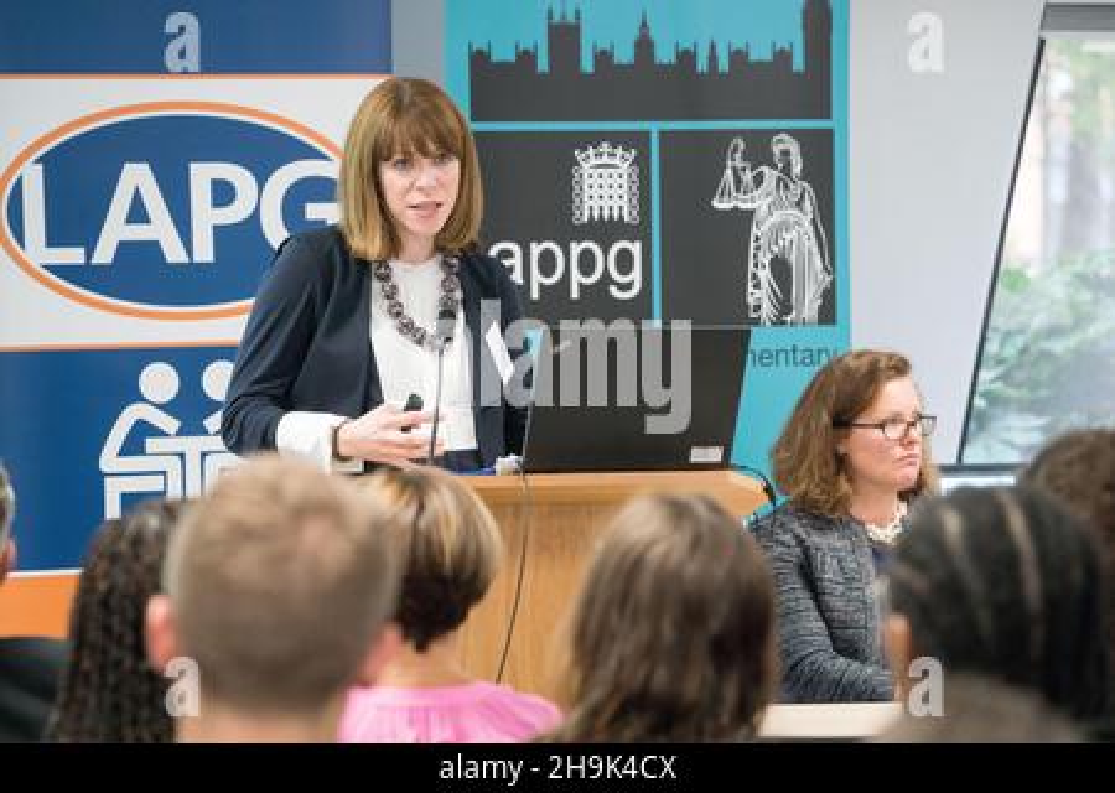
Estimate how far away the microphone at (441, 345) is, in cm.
703.1
